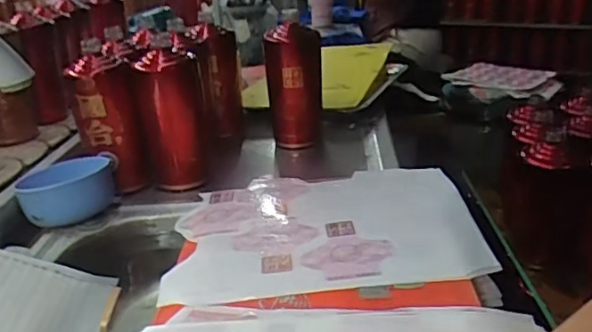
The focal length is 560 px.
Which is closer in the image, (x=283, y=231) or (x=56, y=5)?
(x=283, y=231)

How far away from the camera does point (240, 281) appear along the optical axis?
0.51 metres

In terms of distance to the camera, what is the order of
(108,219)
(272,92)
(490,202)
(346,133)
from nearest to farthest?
(108,219), (272,92), (346,133), (490,202)

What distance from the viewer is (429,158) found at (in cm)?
194.1

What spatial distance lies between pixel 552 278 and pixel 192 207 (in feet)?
1.62

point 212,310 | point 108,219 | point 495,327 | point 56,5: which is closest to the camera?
point 495,327

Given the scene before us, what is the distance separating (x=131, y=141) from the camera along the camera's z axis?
0.68 m

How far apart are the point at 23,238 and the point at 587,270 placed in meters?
0.69

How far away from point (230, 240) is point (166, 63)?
22.0 centimetres

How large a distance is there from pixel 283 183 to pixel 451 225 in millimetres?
213

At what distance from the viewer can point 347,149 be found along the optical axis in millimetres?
827

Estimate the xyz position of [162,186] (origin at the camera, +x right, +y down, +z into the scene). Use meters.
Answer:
(-0.170, 0.026, 0.716)

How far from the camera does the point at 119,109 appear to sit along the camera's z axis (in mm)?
651

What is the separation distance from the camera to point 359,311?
0.45 meters

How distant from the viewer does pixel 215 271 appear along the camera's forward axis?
1.704 ft

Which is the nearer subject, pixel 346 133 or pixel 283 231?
pixel 283 231

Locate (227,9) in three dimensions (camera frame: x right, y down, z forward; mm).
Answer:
(-131, -301, 1083)

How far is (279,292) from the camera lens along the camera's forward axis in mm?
495

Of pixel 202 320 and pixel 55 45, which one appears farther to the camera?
pixel 55 45

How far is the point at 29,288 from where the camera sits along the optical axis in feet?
1.75

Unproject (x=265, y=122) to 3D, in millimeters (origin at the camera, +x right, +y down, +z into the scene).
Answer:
(-47, -67, 867)

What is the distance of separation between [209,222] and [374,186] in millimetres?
198

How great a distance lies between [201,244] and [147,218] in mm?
120
